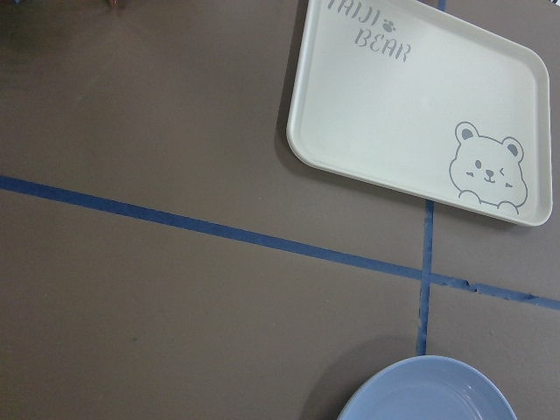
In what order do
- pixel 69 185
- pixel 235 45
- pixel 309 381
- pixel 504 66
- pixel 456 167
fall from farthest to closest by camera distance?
pixel 504 66, pixel 456 167, pixel 235 45, pixel 309 381, pixel 69 185

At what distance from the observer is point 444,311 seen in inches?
15.26

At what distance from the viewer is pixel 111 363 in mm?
294

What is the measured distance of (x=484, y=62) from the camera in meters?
0.472

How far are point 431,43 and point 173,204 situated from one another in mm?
336

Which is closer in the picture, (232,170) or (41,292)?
(41,292)

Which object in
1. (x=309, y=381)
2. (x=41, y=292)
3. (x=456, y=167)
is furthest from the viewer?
(x=456, y=167)

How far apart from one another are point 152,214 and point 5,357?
5.43 inches

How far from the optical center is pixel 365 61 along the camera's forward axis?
0.419 m

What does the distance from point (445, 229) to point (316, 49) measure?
0.726ft

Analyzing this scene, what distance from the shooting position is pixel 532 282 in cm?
42.8

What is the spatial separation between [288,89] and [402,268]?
7.87 inches

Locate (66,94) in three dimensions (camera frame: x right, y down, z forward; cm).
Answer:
(-17.0, -9.4, 32.3)

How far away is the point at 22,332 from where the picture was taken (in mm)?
281

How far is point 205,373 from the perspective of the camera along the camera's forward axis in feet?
1.022

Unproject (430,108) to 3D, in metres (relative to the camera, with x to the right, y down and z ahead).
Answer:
(0.159, -0.110, 0.433)

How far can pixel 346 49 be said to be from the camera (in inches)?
16.34

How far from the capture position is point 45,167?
0.307 m

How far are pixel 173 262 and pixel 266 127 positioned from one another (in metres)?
0.146

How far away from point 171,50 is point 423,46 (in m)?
0.273

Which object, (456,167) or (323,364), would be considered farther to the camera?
(456,167)

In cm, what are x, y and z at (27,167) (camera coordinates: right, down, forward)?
(-18.9, -3.3, 30.3)
